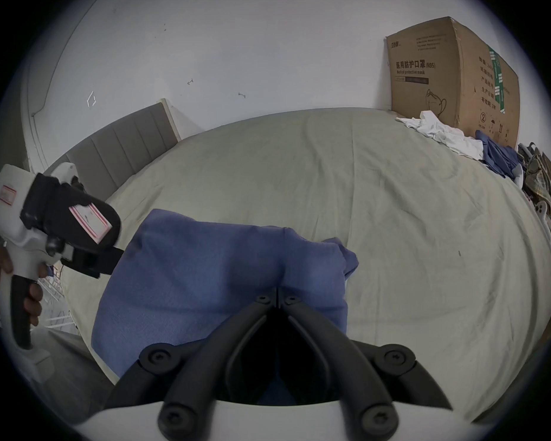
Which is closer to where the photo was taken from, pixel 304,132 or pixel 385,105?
The nearer one is pixel 304,132.
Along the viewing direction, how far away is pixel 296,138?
That's 40.7 cm.
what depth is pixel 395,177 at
21.2 cm.
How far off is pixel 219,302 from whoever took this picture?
Estimated at 11.8 cm.
